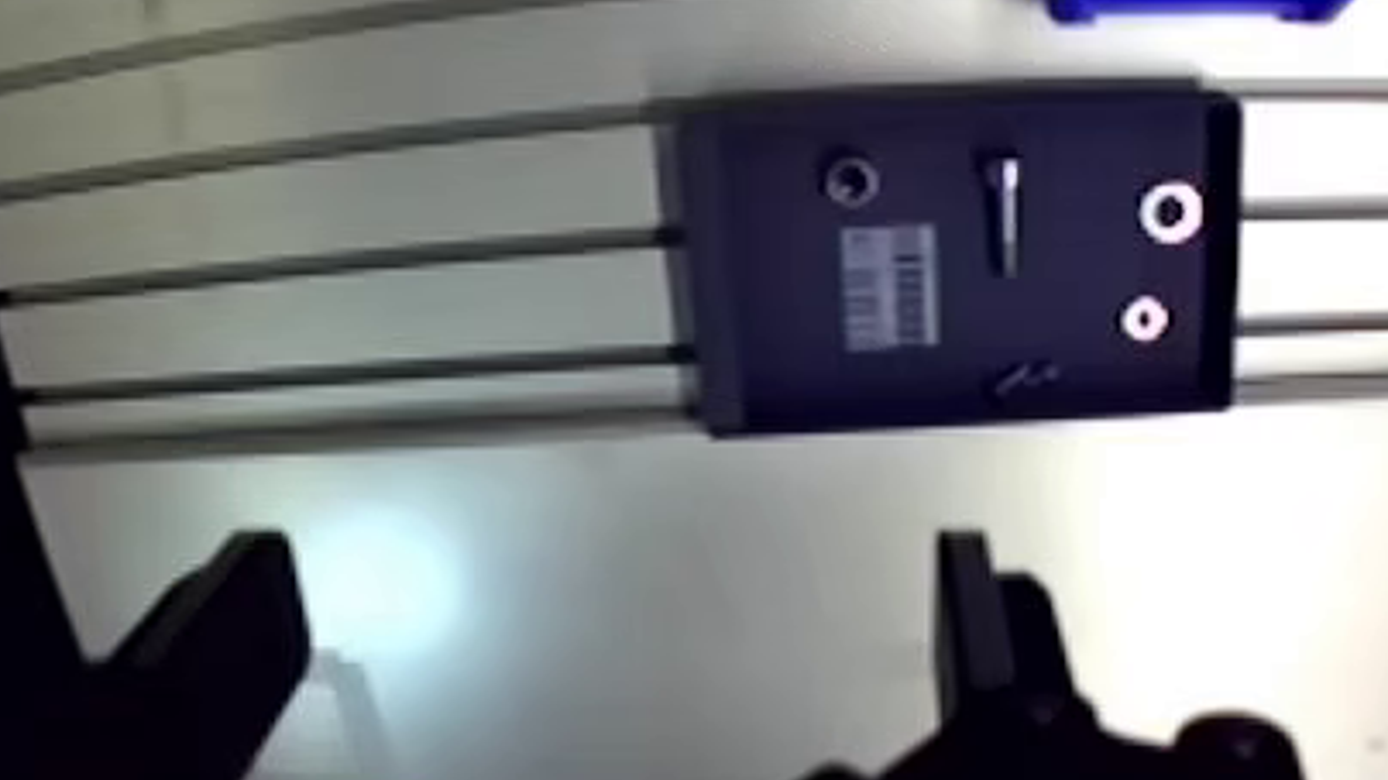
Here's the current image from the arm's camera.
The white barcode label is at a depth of 51.1 centimeters.
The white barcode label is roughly 3.6 centimeters across.
